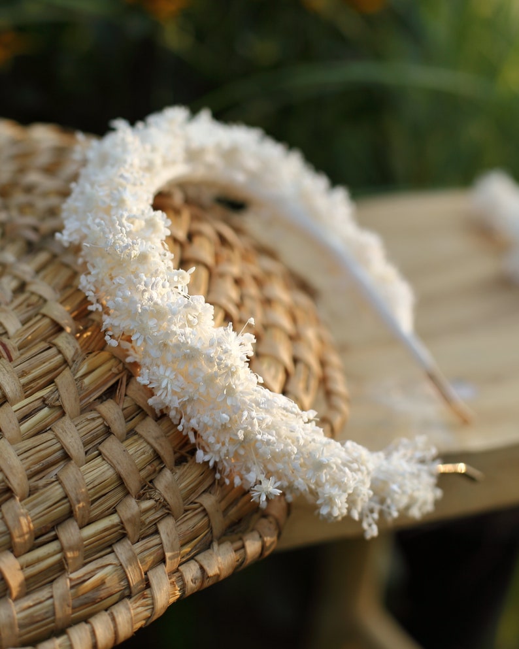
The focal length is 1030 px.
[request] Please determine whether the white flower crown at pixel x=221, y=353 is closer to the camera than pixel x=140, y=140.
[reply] Yes
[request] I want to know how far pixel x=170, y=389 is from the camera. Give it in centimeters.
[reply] About 28.7 cm from the camera.
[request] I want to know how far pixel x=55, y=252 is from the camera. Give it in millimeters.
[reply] It's about 326 mm away.
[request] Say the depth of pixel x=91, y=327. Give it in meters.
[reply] 0.303 m.
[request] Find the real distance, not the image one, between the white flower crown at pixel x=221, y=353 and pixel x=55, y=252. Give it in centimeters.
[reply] roughly 7.5 cm
